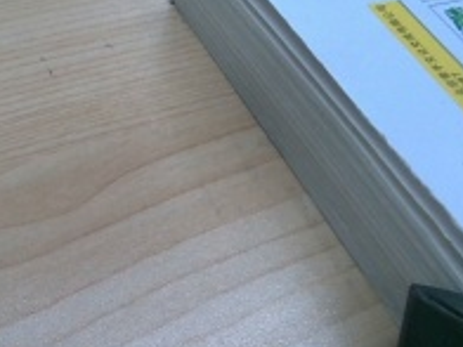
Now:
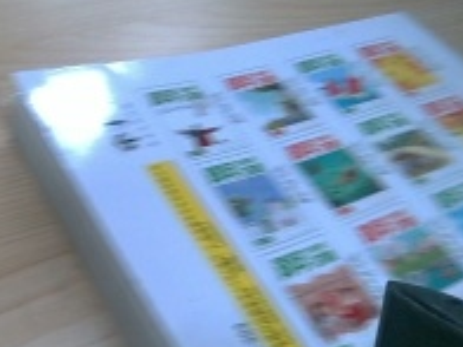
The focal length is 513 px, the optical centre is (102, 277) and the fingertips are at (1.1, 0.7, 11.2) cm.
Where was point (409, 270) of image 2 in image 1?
out of view
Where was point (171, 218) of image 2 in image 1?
[416, 67]
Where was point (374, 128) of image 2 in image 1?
out of view
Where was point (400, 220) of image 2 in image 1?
out of view
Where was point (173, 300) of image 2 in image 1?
[436, 164]
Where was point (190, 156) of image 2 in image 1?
out of view
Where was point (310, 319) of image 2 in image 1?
out of view
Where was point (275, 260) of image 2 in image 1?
out of view
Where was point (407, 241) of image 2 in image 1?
out of view
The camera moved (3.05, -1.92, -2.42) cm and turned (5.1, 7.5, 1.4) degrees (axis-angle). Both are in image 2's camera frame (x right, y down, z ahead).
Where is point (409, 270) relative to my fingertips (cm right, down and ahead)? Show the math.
In image 1: out of view, so can't triangulate
Estimated depth ≈ 14.6 cm
Right of the camera = (x − centre x) × depth / focal length = (409 − 102) × 14.6 / 513 = 8.7 cm
Down from the camera = (y − centre y) × depth / focal length = (270 − 277) × 14.6 / 513 = -0.2 cm
Offset = (right, down, depth) − fingertips = (8.7, -0.2, 14.6) − (1.1, 0.7, 11.2) = (7.6, -0.9, 3.4) cm
If I closed now, would that point be between the fingertips? no
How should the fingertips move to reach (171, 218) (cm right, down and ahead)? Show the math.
In image 1: (416, 67)
Lens distortion: small
Without the rotation = (416, 67) rotated by (-5.1, -7.5, -1.4) degrees = (318, 124)
Disparity in x = 318 − 171 = 147 px
Pixels from centre = 318 − 102 = 216 px
Depth = (focal length × move right − pixels from centre × move ahead) / disparity = (513 × 3.05 − 216 × (-2.42)) / 147 = (1564.65 − (-522.72)) / 147 = 2087.37 / 147 = 14.2 cm
Right of the camera = (x − centre x) × depth / focal length = (171 − 102) × 14.2 / 513 = 1.9 cm
Down from the camera = (y − centre y) × depth / focal length = (218 − 277) × 14.2 / 513 = -1.6 cm
Offset = (right, down, depth) − fingertips = (1.9, -1.6, 14.2) − (1.1, 0.7, 11.2) = (0.8, -2.3, 3.0) cm
If I closed now, would that point be between the fingertips? no
